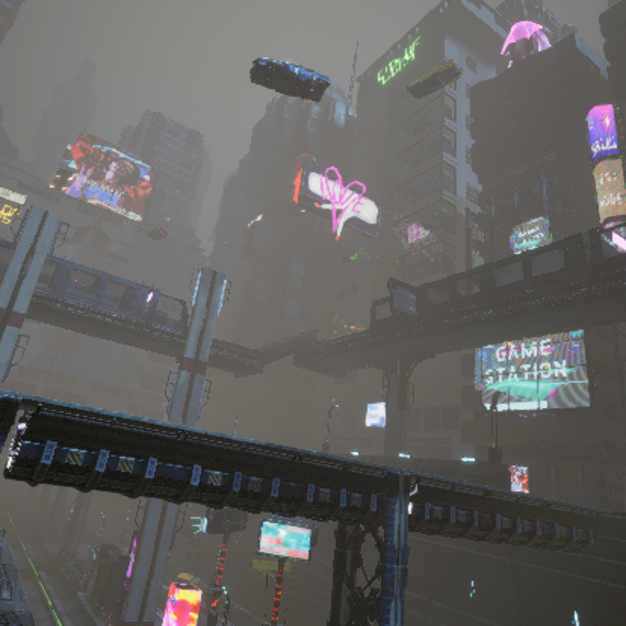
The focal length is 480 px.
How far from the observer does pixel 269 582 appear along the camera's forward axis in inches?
1751

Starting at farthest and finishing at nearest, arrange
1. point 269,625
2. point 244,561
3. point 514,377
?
point 244,561, point 514,377, point 269,625

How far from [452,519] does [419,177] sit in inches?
2250

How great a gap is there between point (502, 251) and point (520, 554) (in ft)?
96.8

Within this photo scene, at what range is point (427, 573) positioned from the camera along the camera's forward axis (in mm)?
32020

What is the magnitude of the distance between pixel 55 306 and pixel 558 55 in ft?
170

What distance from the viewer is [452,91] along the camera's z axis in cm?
6982

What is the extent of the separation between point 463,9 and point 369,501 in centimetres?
7826

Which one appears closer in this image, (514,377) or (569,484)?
(569,484)

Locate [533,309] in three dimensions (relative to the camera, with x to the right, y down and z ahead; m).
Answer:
(13.70, -0.42, 31.74)

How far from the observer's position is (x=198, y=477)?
14.0m

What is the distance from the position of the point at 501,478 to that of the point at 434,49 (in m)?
66.5

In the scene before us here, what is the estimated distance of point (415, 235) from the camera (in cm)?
6612

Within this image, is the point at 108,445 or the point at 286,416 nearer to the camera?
the point at 108,445

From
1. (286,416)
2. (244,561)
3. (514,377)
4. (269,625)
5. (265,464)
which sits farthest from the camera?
(286,416)

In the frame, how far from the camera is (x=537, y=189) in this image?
47488 millimetres

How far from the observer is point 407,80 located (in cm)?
7717

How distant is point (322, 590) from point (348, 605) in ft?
73.0

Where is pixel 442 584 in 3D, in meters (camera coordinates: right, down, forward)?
(7.54, 16.03, 30.99)

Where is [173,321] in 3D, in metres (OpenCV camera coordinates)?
(-11.87, 0.55, 39.98)

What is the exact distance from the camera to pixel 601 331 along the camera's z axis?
40.3 m

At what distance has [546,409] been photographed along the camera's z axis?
39.4m

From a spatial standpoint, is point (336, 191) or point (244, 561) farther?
point (336, 191)
